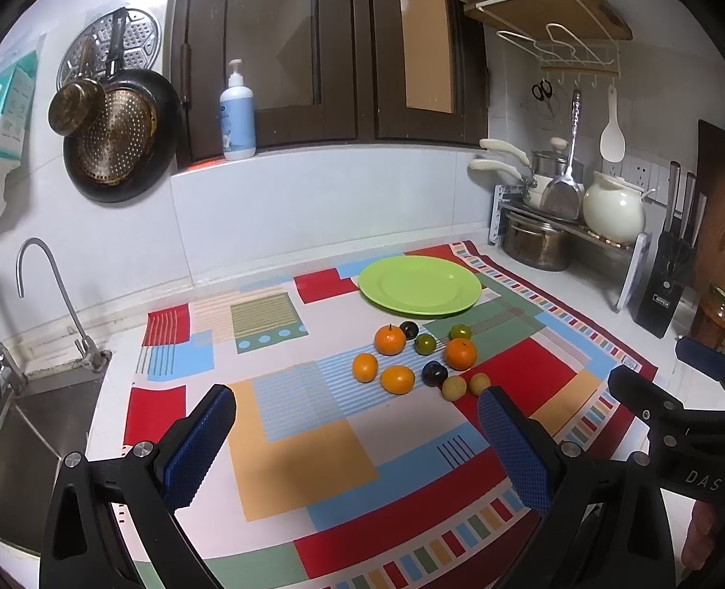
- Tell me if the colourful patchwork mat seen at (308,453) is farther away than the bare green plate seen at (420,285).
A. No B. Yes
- A.
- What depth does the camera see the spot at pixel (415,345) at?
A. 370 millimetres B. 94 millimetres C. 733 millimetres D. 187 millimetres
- A.
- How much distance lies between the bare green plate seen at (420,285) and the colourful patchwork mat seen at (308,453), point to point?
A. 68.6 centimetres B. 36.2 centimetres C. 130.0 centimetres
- B.
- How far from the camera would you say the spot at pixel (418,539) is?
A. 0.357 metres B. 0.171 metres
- B.
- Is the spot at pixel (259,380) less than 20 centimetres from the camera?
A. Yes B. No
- B.
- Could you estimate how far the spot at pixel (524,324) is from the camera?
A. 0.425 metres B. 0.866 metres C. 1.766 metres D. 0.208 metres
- A.
